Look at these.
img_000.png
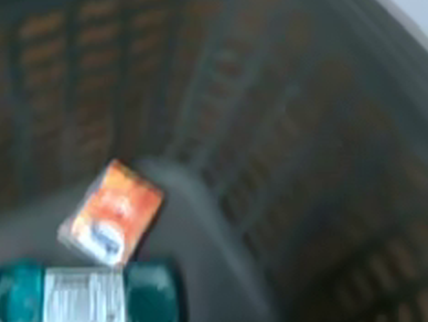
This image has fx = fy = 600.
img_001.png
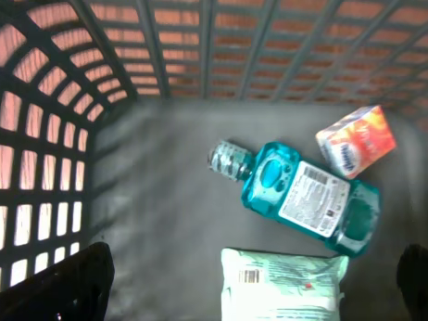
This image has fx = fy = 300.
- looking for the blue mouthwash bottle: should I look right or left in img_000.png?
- left
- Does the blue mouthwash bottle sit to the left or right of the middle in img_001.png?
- right
